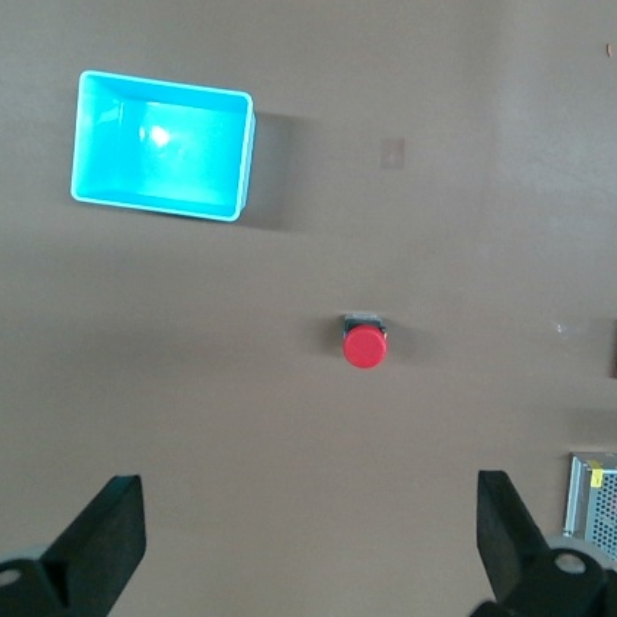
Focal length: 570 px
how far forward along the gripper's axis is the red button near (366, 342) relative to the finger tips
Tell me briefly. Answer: 336 mm forward.
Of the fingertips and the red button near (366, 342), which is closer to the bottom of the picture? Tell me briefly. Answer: The fingertips are closer to the bottom edge than the red button near (366, 342).
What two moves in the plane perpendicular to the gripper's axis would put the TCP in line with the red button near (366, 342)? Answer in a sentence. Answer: You'd move 24 mm right and 29 mm down.
